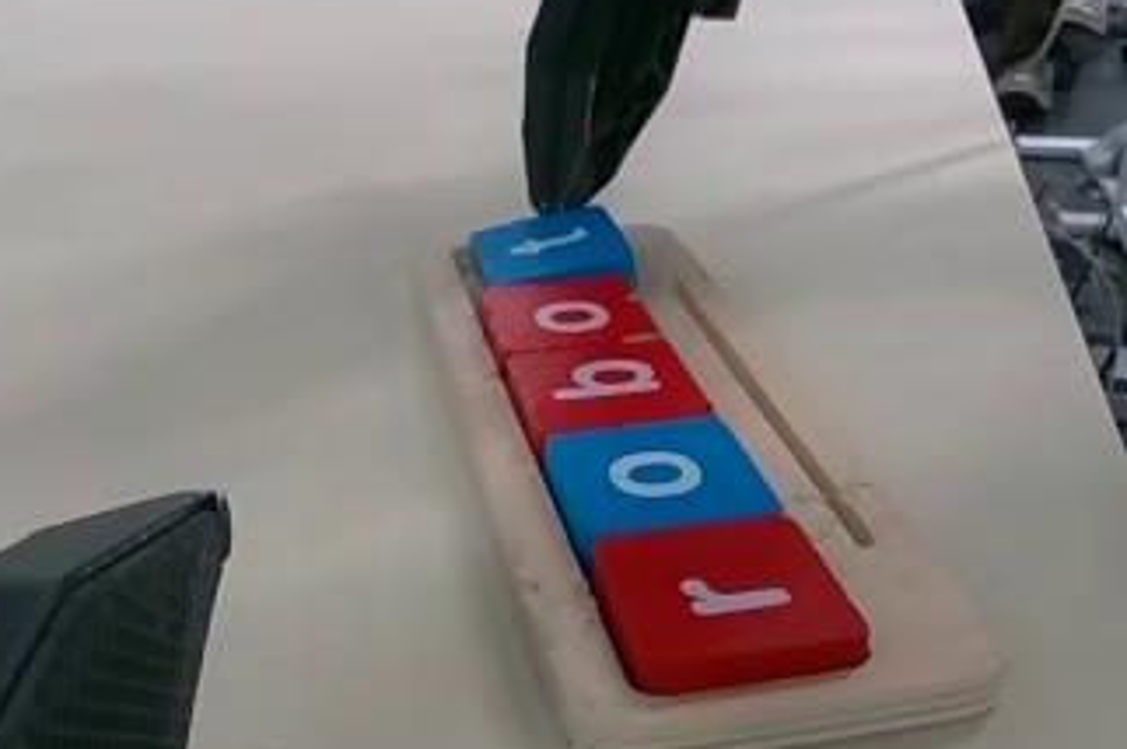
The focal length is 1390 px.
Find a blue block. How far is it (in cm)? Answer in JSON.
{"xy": [670, 474], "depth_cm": 23.0}
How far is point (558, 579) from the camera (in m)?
0.216
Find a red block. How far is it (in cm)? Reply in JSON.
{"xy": [740, 603], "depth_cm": 20.0}
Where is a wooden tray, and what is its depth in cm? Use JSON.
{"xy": [932, 666], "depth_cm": 19.0}
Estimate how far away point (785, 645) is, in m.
0.192
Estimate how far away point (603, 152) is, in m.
0.327
